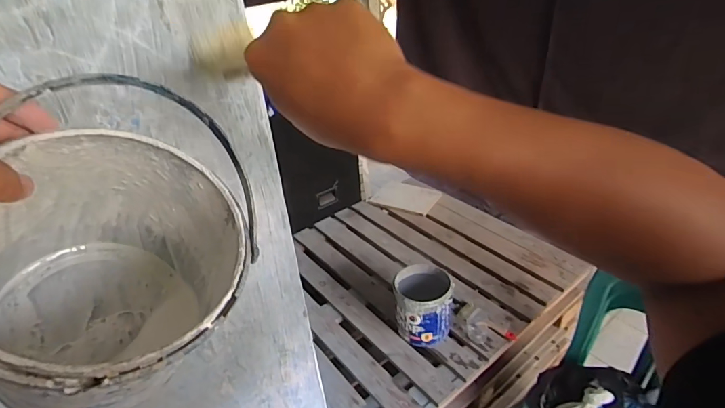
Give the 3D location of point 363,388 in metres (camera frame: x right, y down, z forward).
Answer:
(0.003, 0.547, 1.201)

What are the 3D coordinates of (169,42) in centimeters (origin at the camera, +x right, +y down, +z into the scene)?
(-17.8, -14.9, 37.3)

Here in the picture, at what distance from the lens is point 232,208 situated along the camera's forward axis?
275mm

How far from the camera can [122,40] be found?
35.2 centimetres

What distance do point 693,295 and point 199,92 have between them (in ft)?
1.422

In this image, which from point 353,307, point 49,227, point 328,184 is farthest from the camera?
point 328,184

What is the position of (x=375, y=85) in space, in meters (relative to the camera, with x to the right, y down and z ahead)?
(0.008, -0.070, 0.239)

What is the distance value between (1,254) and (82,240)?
68mm

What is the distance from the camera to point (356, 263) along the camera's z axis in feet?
5.394

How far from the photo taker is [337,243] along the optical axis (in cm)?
180.7

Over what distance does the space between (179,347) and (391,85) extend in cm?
18.7

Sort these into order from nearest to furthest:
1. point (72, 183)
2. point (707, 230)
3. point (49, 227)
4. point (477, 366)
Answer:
point (707, 230) < point (72, 183) < point (49, 227) < point (477, 366)

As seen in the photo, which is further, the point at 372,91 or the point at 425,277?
the point at 425,277

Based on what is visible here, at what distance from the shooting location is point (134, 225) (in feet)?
1.151

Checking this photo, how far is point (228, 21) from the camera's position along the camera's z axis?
39.3 cm

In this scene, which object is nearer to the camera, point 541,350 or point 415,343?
point 415,343

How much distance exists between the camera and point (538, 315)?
1.381m

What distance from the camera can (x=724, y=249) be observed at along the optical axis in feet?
0.768

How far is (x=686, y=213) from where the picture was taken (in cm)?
23.6

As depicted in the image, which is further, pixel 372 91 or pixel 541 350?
pixel 541 350

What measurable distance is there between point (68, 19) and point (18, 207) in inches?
6.28

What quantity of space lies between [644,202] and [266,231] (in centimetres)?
40.1

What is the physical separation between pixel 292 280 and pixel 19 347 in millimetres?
309
